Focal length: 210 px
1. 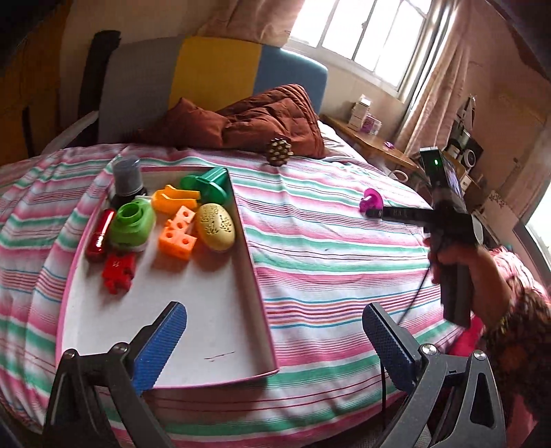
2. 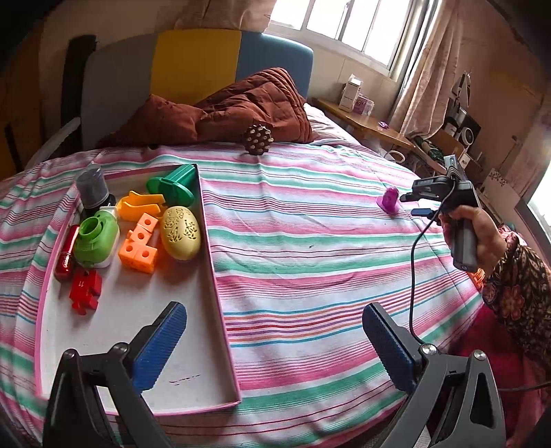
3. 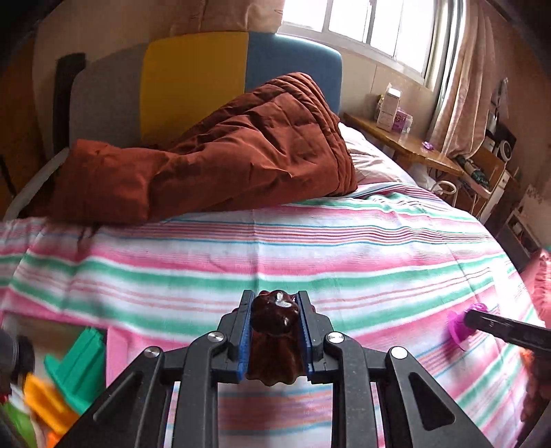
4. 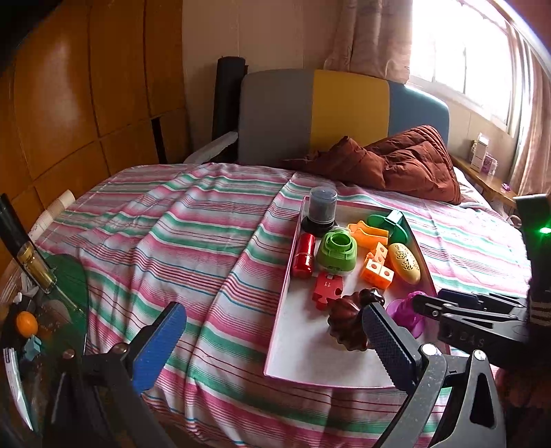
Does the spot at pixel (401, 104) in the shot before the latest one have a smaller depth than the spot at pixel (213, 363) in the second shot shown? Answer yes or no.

No.

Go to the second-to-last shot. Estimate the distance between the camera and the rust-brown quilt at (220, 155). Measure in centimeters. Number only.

22.6

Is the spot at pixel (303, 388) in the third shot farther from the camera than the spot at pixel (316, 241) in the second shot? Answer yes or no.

No.

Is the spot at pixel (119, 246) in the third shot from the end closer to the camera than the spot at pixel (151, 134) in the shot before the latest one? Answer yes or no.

Yes.

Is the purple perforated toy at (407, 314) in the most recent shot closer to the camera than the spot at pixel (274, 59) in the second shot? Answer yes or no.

Yes.

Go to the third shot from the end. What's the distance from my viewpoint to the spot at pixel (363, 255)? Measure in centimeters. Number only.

28.6

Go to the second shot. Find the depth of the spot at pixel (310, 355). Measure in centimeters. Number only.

17.2

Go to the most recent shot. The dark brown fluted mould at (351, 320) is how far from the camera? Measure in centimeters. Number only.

17.4

